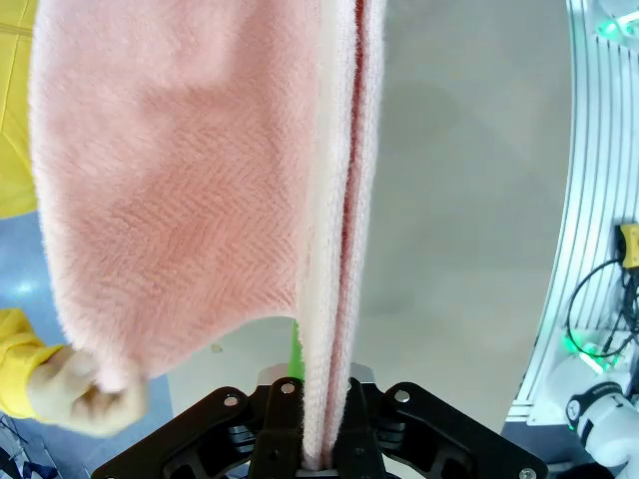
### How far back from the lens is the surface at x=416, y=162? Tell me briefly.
I'd say 17.9 in.

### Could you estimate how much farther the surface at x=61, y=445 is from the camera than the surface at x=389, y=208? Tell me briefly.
Around 60.0 in deeper.

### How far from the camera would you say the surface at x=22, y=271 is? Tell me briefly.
Depth: 67.3 in.

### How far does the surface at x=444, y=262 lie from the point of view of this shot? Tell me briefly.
Estimated at 18.7 in.

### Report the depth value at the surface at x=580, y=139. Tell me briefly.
Close to 20.7 in.

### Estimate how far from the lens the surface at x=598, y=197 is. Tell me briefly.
It's roughly 21.3 in from the lens.

